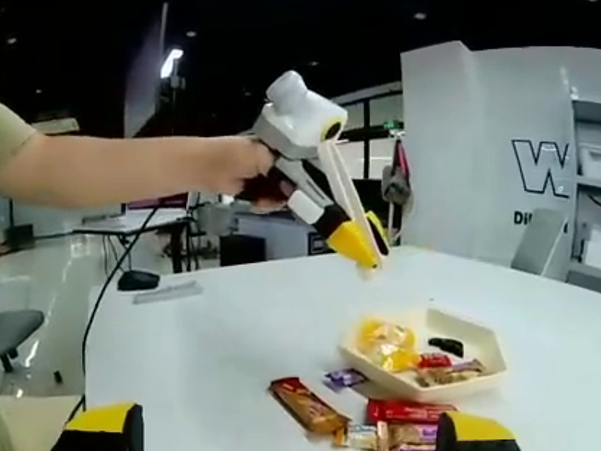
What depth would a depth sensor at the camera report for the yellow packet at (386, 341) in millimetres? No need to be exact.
331

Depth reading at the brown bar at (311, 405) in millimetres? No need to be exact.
232

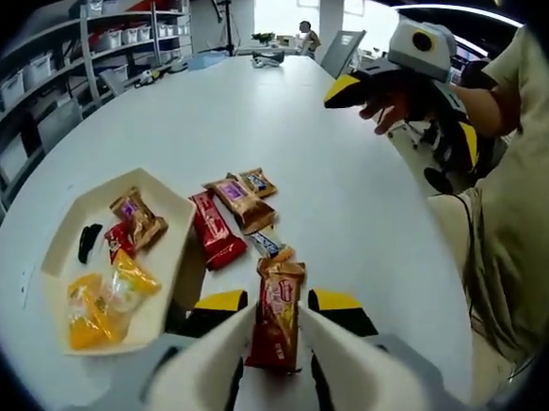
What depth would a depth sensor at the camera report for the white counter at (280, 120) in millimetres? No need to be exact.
334

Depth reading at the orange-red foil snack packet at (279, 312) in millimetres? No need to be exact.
117

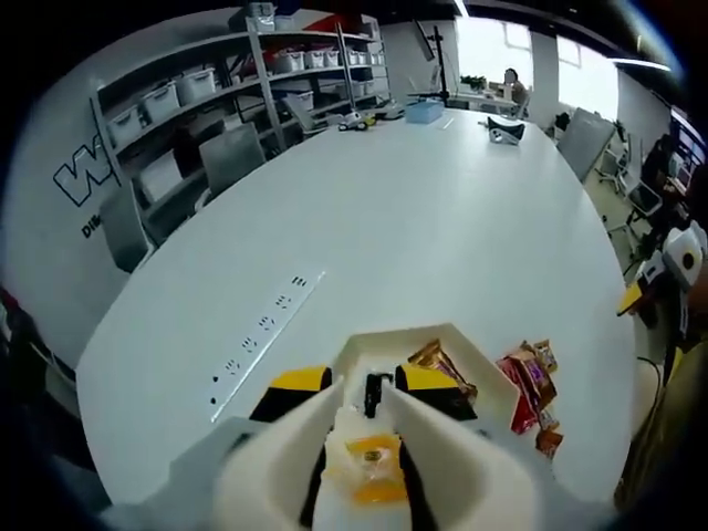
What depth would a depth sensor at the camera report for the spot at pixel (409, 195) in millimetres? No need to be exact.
486

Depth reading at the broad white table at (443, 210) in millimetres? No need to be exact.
432

